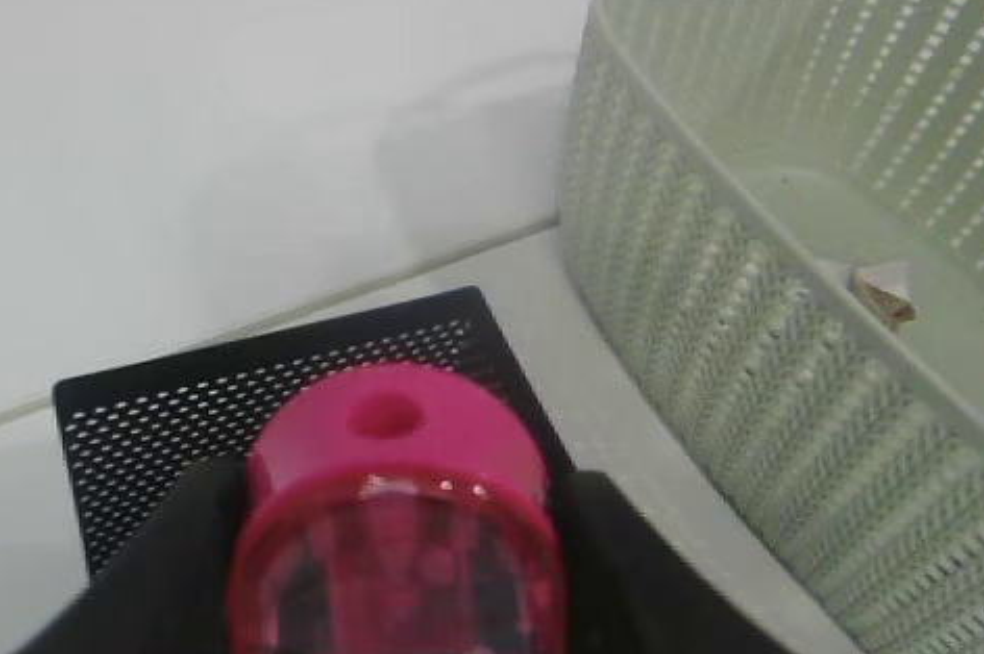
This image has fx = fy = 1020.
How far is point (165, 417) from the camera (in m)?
0.157
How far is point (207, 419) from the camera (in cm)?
16.1
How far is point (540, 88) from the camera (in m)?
0.391
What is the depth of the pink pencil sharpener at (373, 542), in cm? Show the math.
Actual span ≈ 3.1 cm
Endpoints: (238, 542), (555, 542)
Apparent span = 555 - 238 = 317 px
Depth = focal length × actual span / apparent span = 1020 × 3.1 / 317 = 10.0 cm
